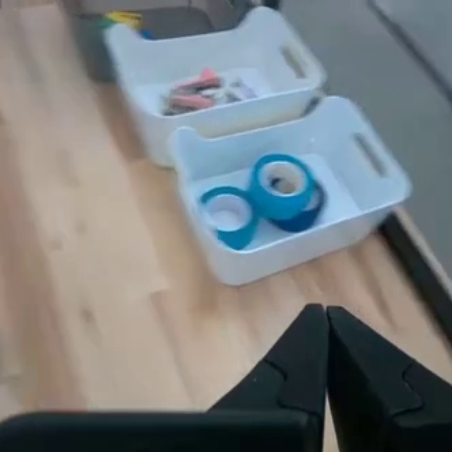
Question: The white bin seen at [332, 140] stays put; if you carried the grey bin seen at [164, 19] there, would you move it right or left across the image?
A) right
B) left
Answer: A) right

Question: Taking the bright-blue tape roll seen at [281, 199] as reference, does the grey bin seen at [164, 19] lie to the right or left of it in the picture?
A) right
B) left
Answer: B) left

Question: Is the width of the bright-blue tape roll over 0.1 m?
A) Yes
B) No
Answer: B) No

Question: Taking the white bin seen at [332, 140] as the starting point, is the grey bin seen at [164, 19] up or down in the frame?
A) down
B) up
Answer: B) up

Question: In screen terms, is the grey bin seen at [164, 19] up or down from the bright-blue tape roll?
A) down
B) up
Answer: B) up

